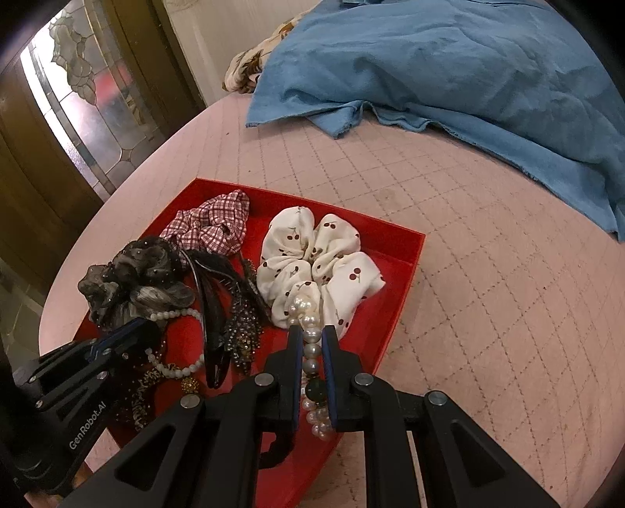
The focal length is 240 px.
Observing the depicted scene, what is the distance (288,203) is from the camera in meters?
0.190

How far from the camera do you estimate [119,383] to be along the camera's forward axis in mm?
106

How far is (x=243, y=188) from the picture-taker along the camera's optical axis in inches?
7.99

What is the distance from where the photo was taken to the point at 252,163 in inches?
11.58

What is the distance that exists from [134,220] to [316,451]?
1.216 feet

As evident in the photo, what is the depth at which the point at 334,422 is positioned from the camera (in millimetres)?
66

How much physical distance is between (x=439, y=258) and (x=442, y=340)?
6.7 cm

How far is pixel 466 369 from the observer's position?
0.409 feet

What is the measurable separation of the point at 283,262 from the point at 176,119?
38.84 inches

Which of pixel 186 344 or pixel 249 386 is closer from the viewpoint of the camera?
pixel 249 386

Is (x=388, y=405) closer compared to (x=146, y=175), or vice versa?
(x=388, y=405)

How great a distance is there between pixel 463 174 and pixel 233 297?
0.275m

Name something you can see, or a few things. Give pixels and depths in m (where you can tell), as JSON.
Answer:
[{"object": "pearl strand", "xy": [311, 352]}, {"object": "white cherry scrunchie", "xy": [316, 266], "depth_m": 0.155}]

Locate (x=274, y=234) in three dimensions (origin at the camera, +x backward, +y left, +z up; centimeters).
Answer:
(-15.8, 2.3, 2.4)

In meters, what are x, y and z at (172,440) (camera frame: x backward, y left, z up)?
(-0.046, 0.038, -0.047)

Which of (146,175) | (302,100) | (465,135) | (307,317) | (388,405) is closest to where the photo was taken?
(388,405)

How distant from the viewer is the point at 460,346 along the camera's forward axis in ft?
0.440

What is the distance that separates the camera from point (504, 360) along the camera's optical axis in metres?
0.119
